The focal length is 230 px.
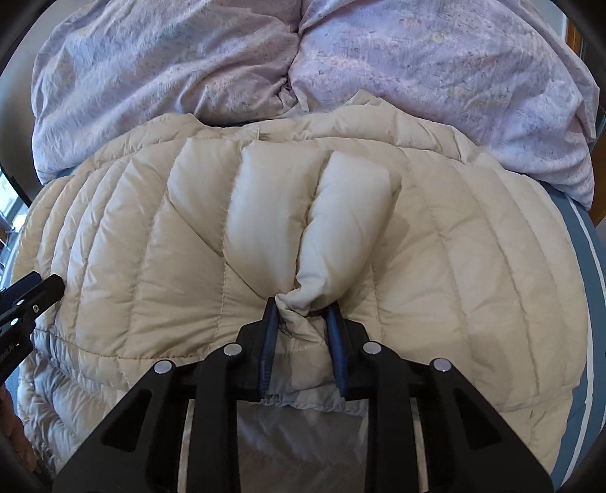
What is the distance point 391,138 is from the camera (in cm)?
18.0

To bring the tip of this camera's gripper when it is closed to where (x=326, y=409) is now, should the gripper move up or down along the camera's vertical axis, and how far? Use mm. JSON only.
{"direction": "down", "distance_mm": 34}

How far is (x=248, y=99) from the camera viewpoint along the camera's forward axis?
0.220 meters

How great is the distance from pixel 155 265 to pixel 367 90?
244mm

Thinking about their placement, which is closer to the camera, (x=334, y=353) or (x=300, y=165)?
(x=334, y=353)

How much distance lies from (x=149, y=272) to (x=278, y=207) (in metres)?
0.070

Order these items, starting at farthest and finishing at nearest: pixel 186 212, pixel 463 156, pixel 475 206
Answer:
pixel 463 156 → pixel 475 206 → pixel 186 212

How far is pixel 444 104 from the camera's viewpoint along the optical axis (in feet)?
0.590

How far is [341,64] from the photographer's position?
191 millimetres

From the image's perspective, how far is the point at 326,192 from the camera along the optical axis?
10.5 cm

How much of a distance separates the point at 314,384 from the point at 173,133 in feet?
0.792

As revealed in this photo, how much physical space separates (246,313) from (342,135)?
15.8 cm

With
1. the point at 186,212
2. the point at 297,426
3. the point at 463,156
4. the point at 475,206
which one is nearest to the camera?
the point at 297,426

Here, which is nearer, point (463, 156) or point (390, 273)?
point (390, 273)

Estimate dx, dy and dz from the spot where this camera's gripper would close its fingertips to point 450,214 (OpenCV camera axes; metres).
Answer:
(0.106, -0.061, 0.014)

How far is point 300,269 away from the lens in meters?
0.105

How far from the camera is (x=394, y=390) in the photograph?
0.056 meters

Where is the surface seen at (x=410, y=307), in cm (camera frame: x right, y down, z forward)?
(5.6, 3.0, 10.9)

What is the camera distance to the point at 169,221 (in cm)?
10.4

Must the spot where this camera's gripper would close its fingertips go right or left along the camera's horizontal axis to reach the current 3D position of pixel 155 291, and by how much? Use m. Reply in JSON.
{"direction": "left", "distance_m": 0.068}

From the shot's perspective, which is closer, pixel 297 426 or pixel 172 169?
pixel 297 426

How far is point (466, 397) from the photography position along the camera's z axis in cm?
4.8

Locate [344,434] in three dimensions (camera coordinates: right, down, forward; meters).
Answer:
(0.019, 0.083, 0.079)

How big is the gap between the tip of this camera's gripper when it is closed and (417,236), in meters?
0.083

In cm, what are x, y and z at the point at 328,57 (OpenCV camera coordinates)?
(2.9, -21.0, 19.3)

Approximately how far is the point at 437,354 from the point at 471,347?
25mm

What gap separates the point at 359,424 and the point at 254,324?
0.067 metres
